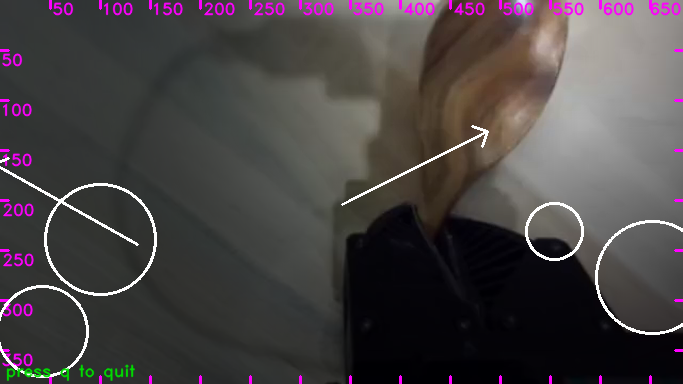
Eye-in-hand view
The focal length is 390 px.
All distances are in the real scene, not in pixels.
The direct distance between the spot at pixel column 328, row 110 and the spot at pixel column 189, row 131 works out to 81 mm.
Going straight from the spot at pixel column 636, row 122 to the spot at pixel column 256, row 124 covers 210 mm.
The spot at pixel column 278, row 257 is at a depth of 238 mm.
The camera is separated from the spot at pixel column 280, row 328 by 246 mm.
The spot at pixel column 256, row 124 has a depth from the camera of 222 mm.
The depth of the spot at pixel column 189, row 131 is 225 mm.
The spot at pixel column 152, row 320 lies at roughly 251 mm from the camera.
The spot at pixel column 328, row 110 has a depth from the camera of 218 mm.
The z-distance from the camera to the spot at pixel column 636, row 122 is 212 mm.
